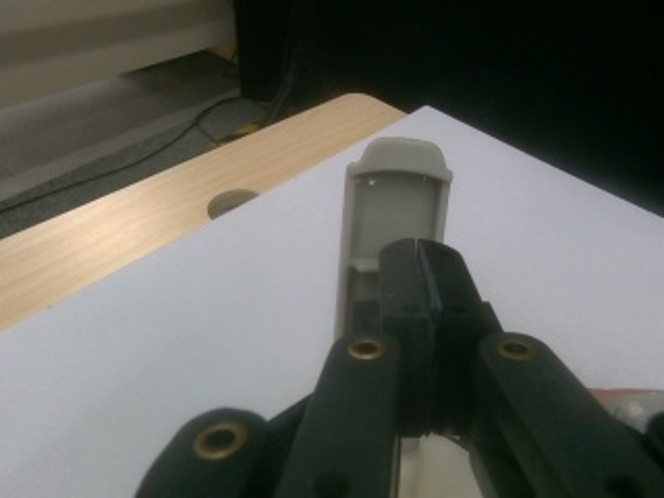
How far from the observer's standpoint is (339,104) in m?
0.529

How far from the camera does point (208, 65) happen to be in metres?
2.000

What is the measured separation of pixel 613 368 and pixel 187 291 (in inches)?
10.90

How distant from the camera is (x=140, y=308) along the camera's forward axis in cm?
28.6

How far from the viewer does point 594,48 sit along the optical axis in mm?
606

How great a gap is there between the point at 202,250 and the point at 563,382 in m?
0.290

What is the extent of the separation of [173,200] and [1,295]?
0.444ft

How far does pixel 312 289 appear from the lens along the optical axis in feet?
0.998

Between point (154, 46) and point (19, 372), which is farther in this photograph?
point (154, 46)

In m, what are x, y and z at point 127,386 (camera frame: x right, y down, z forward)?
(-0.109, 0.074, 0.251)

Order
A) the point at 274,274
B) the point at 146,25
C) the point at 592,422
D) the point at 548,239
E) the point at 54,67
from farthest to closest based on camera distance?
1. the point at 146,25
2. the point at 54,67
3. the point at 548,239
4. the point at 274,274
5. the point at 592,422

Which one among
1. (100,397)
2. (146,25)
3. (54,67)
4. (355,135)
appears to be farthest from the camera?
(146,25)

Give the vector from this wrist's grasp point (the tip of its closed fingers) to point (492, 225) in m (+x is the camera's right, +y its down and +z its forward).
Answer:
(0.114, -0.027, 0.250)

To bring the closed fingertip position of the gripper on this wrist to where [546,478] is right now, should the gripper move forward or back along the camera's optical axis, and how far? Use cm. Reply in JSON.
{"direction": "back", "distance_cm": 6.2}

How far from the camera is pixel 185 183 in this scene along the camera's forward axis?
0.409m

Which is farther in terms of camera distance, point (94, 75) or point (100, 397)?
point (94, 75)

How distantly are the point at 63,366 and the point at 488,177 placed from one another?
35.4 cm

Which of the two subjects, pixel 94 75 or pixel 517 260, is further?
pixel 94 75

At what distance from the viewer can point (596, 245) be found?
0.352 meters

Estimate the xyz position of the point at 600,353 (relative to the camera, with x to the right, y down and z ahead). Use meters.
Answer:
(0.176, 0.069, 0.279)

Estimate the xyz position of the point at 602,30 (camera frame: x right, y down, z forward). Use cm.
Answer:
(37.5, -30.4, 58.9)

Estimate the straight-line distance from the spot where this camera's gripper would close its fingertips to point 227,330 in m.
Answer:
0.190

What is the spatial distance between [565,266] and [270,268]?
22.3 cm

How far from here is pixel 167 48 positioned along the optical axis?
144.5 centimetres

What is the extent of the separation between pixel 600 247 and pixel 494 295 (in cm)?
11.8

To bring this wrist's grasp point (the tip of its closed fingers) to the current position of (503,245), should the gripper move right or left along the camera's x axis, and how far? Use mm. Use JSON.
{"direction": "right", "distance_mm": 116}

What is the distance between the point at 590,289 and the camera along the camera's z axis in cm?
31.8
